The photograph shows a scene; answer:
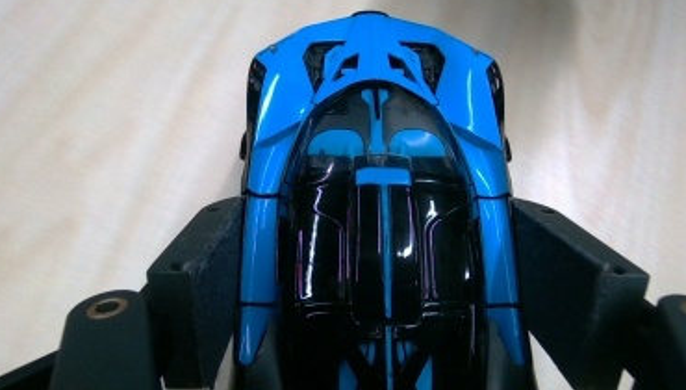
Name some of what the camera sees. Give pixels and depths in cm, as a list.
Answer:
- car (382, 205): 7.7 cm

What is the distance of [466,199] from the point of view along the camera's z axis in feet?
0.272

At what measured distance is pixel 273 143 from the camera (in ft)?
0.290

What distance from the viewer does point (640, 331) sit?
0.205ft

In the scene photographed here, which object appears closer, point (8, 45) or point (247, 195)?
point (247, 195)

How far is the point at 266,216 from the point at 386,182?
2.6cm

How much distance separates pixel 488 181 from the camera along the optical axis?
0.281 feet

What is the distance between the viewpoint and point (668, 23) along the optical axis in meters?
0.169

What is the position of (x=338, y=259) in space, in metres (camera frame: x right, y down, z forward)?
(-0.001, 0.012, 0.077)

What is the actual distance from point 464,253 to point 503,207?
15 mm

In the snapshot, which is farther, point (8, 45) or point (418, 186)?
point (8, 45)

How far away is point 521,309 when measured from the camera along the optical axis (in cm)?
8.0

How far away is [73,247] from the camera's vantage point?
0.440 ft

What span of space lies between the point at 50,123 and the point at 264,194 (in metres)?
0.122

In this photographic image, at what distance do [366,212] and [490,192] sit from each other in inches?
1.10

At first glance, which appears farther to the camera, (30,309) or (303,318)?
(30,309)

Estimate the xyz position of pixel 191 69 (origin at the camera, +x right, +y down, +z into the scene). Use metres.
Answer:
(-0.062, -0.051, 0.164)

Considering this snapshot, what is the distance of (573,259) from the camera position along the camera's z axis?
6.9 cm
